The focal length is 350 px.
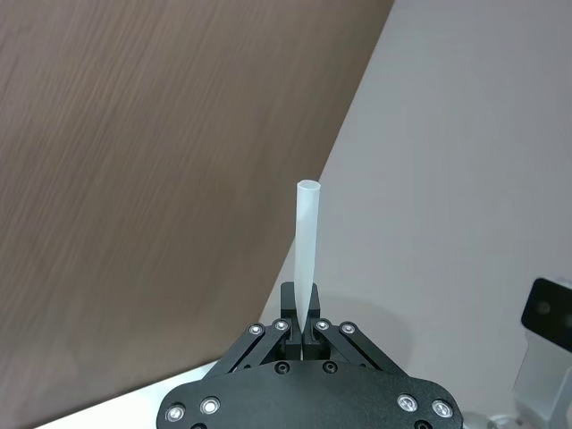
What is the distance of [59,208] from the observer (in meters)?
0.329

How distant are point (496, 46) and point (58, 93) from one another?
0.768 m

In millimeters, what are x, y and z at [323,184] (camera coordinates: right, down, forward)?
(89, -72, 811)

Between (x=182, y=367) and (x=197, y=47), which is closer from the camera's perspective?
(x=197, y=47)

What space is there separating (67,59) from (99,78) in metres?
0.029

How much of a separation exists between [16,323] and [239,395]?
0.336 m

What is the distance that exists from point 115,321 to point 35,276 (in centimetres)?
13.7

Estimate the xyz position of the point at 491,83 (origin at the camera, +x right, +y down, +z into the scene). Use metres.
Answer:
(0.409, -0.263, 0.691)

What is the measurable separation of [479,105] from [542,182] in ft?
0.626

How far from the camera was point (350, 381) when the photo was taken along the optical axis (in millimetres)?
119

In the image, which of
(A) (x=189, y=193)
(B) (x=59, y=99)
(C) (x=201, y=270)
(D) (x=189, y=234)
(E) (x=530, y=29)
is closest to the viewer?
(B) (x=59, y=99)

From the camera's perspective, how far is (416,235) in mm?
731

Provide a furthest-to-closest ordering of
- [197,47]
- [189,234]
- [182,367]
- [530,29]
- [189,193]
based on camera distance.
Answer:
1. [530,29]
2. [182,367]
3. [189,234]
4. [189,193]
5. [197,47]

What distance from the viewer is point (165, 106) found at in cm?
38.5

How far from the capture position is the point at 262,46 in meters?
0.479

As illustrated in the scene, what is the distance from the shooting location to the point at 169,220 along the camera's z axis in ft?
1.495

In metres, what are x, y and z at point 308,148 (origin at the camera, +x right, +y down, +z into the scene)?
(0.048, -0.136, 0.713)

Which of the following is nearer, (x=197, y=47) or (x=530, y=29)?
(x=197, y=47)

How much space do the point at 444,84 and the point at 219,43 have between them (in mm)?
521

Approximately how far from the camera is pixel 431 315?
70.8 cm

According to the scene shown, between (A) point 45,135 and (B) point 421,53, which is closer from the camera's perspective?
(A) point 45,135

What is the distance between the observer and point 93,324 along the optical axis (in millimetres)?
417

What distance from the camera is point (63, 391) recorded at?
0.418 m
